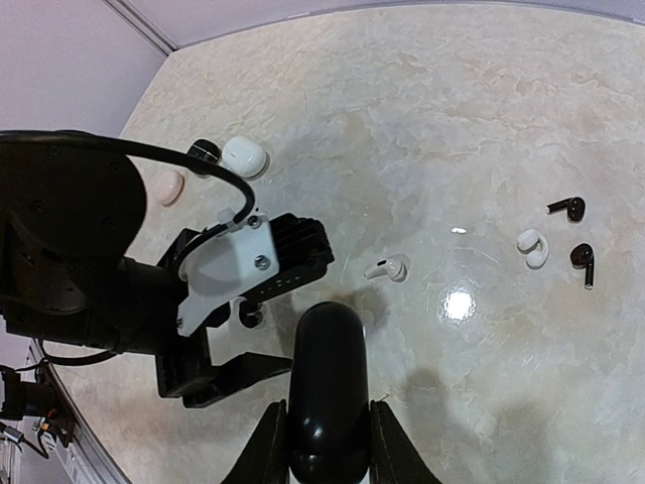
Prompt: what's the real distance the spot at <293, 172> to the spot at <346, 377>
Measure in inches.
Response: 11.2 inches.

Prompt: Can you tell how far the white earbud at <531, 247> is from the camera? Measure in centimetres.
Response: 22.3 centimetres.

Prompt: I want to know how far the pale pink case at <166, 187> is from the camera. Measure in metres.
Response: 0.421 metres.

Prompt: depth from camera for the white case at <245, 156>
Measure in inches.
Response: 14.1 inches.

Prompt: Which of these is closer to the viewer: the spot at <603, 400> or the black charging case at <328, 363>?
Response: The black charging case at <328, 363>.

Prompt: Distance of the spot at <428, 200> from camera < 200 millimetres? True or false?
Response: False.

